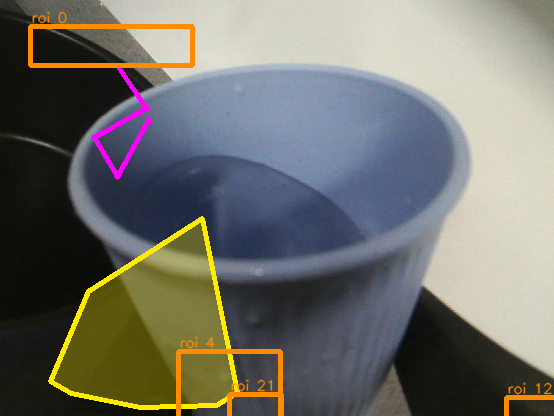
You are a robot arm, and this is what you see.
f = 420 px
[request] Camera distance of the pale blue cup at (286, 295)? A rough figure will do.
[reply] 66 millimetres
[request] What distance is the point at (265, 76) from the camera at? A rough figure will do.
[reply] 121 millimetres
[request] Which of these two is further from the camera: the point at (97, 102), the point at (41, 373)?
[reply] the point at (97, 102)
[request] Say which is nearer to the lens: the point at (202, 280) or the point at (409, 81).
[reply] the point at (202, 280)
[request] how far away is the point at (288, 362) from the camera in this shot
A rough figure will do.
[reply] 79 millimetres
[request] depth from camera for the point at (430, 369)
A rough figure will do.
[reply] 92 millimetres
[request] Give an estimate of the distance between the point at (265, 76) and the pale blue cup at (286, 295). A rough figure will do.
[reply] 75 millimetres
